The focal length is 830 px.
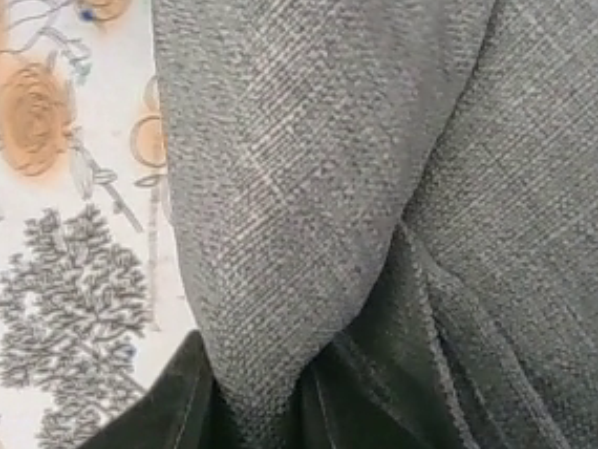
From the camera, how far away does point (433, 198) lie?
136 mm

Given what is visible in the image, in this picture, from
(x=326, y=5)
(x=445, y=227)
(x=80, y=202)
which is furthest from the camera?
(x=80, y=202)

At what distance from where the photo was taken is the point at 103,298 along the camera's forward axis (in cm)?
19.0

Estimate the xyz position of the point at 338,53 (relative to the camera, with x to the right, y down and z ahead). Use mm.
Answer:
(5, -23, 111)

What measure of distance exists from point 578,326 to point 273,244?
0.160 ft

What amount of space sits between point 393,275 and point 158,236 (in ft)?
0.21

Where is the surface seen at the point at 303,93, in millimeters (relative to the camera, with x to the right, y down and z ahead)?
(0, -17, 111)

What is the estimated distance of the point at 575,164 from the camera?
0.12 meters

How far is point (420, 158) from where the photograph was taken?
12.5cm

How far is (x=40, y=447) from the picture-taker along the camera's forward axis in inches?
8.12

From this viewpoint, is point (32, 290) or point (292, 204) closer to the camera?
point (292, 204)

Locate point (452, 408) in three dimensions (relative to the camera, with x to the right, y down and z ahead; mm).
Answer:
(24, 29, 131)

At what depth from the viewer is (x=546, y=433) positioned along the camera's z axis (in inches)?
5.00

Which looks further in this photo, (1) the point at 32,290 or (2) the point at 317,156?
(1) the point at 32,290

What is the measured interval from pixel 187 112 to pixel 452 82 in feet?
0.13

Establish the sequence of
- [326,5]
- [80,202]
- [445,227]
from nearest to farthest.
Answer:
[326,5] → [445,227] → [80,202]

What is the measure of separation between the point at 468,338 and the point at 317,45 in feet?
0.18

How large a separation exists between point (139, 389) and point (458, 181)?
3.60 inches

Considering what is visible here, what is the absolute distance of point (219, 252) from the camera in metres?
0.11

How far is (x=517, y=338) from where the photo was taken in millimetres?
130

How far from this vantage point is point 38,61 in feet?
0.66

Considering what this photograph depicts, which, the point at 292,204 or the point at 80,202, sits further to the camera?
the point at 80,202
